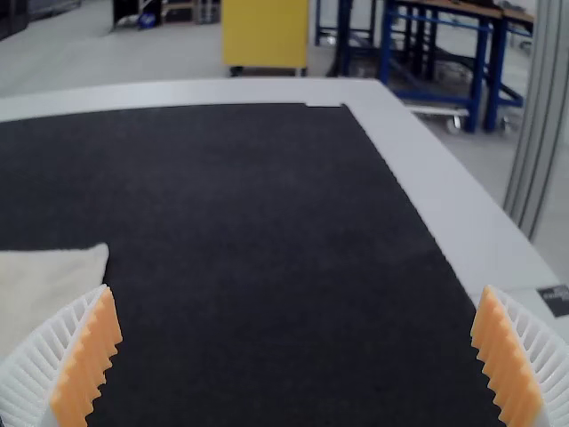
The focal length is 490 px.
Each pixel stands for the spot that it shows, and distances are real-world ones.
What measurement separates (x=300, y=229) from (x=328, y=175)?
14.5cm

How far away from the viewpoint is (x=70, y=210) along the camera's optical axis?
1.749 ft

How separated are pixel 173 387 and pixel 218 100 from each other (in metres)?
0.712

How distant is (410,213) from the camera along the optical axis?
0.561m

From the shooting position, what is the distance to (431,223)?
0.543 m

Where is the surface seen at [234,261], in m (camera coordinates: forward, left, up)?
(0.460, 0.054, -0.036)

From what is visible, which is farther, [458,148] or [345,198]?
[458,148]

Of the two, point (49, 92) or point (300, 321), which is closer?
point (300, 321)

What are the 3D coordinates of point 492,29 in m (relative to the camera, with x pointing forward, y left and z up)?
(3.051, -1.479, 1.432)

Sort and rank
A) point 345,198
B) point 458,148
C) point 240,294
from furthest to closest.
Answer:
1. point 458,148
2. point 345,198
3. point 240,294

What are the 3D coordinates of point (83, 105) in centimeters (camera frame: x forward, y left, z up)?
(92.4, 44.0, 25.1)

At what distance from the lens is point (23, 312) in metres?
0.367

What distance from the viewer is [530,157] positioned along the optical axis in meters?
0.992

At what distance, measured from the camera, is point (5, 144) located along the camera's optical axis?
0.728 meters

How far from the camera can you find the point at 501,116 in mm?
3813

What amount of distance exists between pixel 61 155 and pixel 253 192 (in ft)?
1.096

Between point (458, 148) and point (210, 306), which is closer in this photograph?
point (210, 306)

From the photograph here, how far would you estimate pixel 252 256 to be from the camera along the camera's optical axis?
1.544 feet

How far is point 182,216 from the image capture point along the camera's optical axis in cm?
53.1

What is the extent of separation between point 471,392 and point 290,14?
402.9 cm

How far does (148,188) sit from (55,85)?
4.190 meters

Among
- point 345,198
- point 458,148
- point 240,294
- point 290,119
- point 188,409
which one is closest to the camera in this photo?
point 188,409

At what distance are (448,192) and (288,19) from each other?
3693 millimetres
